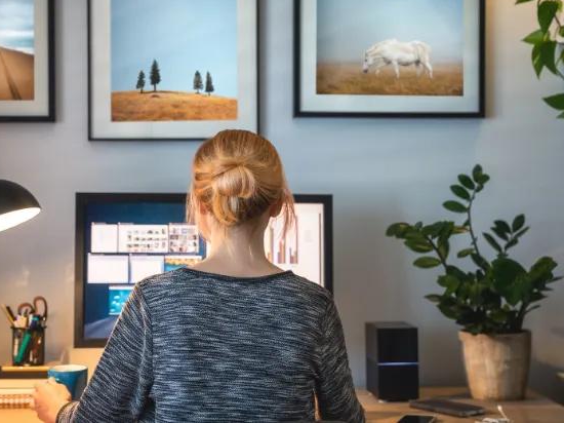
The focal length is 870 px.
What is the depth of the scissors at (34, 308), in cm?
233.8
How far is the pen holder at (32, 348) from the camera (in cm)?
224.8
